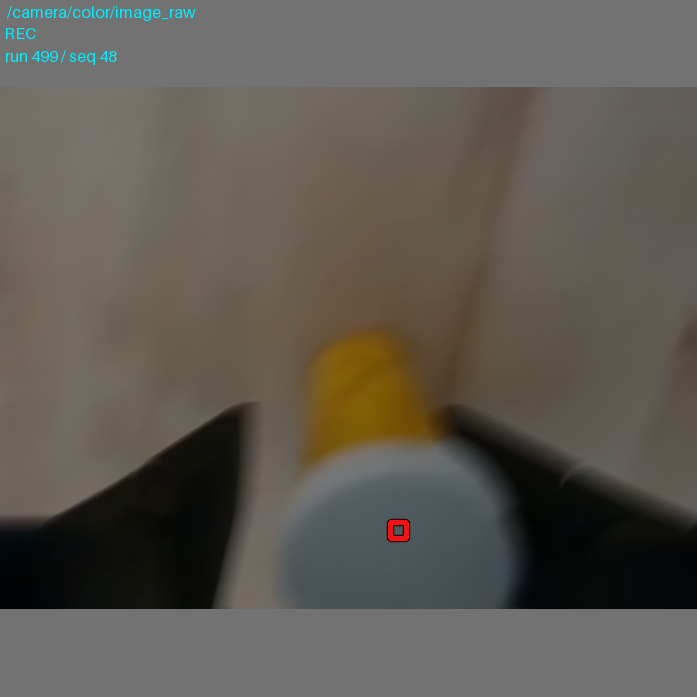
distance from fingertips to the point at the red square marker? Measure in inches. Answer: 2.2 inches.
